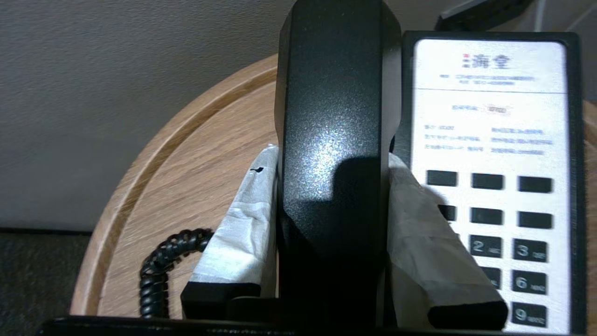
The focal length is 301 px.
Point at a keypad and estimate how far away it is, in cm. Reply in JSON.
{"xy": [489, 141], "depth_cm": 15.0}
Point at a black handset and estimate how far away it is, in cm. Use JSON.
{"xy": [336, 93], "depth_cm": 9.1}
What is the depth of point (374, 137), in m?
0.088
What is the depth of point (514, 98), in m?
0.151
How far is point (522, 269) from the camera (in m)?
0.143
